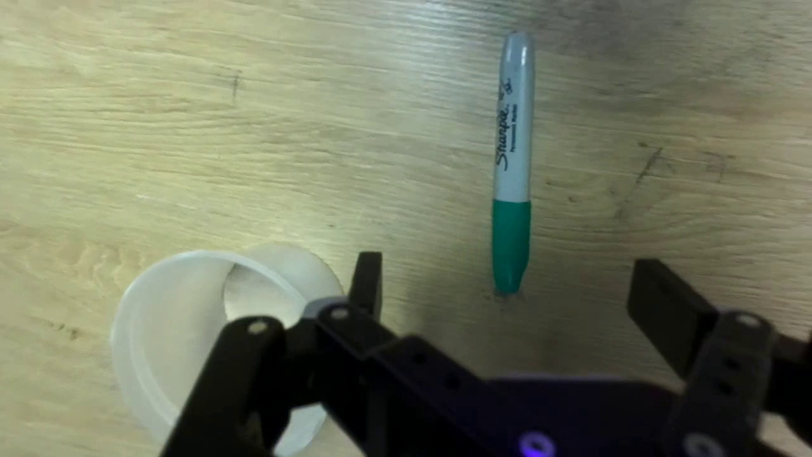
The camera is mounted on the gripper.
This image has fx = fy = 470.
check: width of the marker < 40 millimetres?
Answer:
yep
What's the end-to-end length of the marker?
Answer:
141 millimetres
Estimate how far from the lens the marker is.
Answer:
237 millimetres
